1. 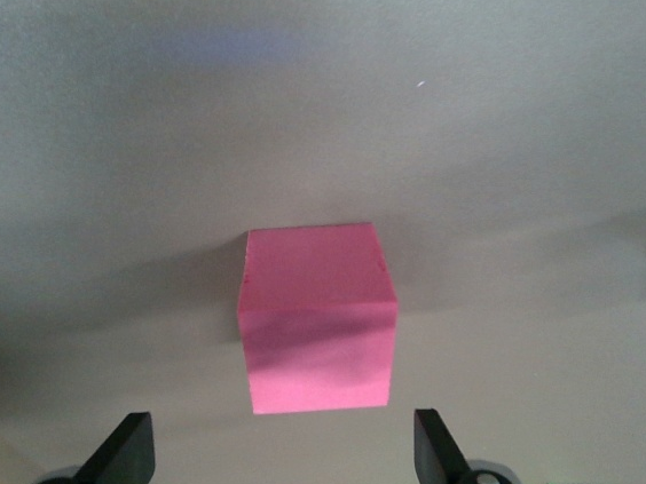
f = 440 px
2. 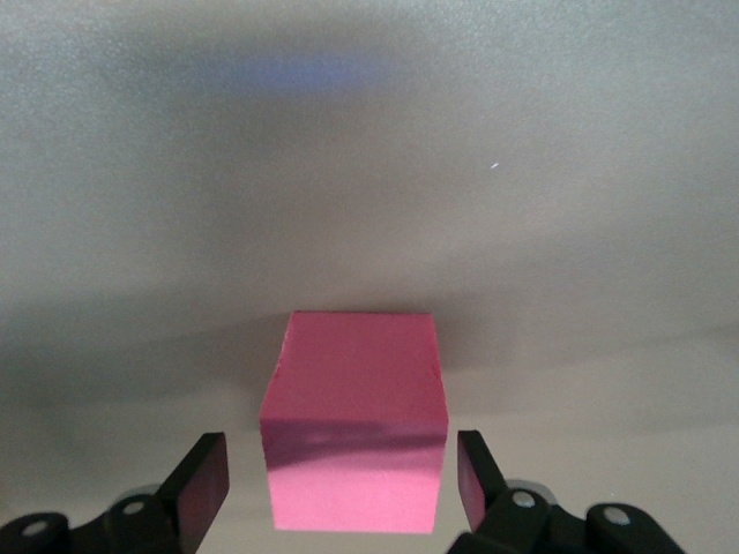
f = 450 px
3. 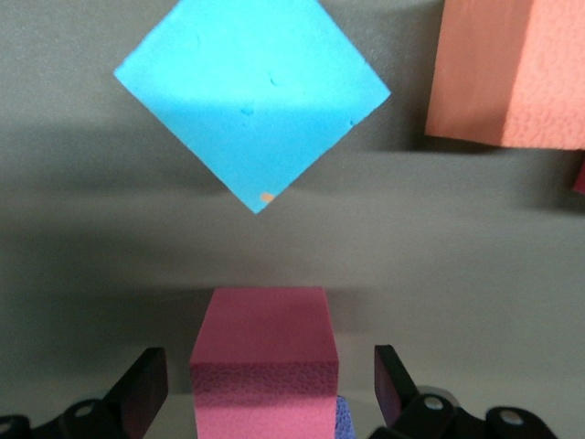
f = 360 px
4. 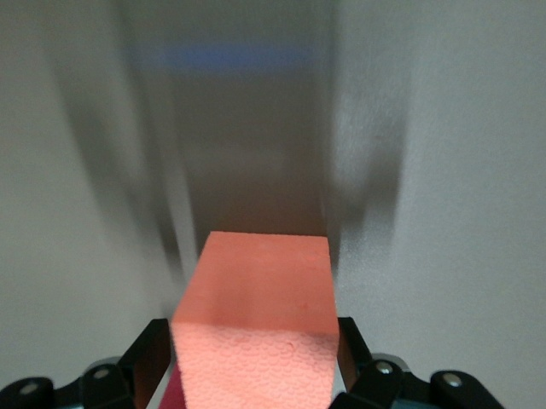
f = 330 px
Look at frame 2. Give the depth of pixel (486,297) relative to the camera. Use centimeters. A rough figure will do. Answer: It's 18 cm away.
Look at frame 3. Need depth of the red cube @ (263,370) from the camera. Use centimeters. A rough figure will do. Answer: Maybe 14 cm.
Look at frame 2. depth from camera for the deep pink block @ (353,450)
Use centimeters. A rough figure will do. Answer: 14 cm or so.
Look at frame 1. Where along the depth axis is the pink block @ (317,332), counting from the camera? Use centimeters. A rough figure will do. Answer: Maybe 17 cm.
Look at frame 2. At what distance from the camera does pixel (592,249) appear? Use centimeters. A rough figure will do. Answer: Estimated at 17 cm.
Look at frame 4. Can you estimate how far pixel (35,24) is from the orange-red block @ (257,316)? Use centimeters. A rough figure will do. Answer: Best guess: 14 cm.
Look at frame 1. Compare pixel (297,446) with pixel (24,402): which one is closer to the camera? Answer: Pixel (24,402) is nearer.
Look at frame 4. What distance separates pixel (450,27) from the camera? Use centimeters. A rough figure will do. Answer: Maybe 12 cm.
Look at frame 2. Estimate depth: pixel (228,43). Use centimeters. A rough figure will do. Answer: The depth is 14 cm.
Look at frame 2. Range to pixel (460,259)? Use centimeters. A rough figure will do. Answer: 17 cm from the camera.
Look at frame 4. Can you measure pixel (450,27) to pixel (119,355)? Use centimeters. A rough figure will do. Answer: Just about 26 cm.
